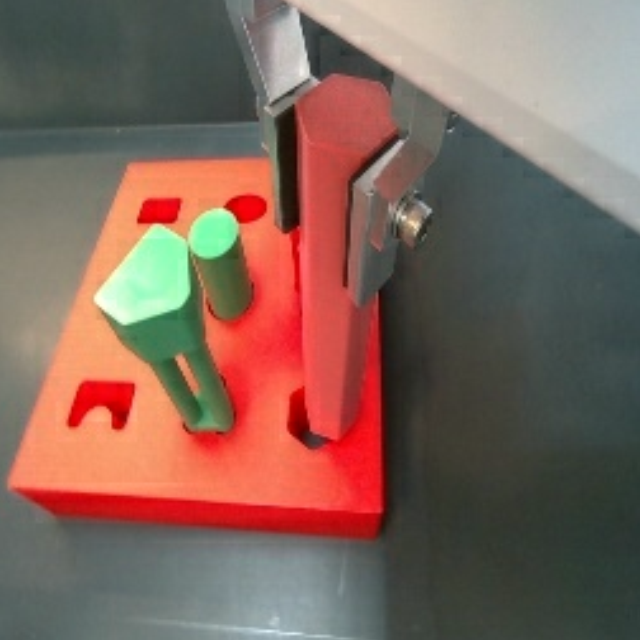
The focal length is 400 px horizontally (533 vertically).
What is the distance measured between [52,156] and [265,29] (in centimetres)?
46.3

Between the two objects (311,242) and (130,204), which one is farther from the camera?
(130,204)

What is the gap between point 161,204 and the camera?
34.5 centimetres

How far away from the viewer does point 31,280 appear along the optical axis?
376 mm

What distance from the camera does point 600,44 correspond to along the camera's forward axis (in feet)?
0.188

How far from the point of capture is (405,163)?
108mm

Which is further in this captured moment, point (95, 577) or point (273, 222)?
point (273, 222)

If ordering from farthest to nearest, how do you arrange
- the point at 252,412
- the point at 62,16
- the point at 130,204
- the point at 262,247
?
the point at 62,16
the point at 130,204
the point at 262,247
the point at 252,412

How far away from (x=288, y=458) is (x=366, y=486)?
1.88 inches

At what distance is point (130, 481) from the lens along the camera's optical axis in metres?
0.235

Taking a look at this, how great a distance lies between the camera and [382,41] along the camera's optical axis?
0.078 metres

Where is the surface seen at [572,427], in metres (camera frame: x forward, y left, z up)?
(0.184, -0.117, -0.037)

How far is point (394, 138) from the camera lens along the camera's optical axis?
0.121 meters

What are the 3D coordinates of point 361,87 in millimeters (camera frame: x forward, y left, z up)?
(132, -14, 58)

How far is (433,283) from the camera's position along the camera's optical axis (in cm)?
28.9

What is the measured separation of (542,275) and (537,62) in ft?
0.591

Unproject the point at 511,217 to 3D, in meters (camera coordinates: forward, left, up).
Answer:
(0.248, -0.120, 0.048)

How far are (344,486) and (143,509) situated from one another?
129 mm

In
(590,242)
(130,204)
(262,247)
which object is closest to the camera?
(590,242)

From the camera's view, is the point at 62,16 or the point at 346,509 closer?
the point at 346,509

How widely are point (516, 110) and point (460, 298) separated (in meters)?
0.204

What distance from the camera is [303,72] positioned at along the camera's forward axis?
13.2 centimetres

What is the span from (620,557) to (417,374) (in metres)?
0.135
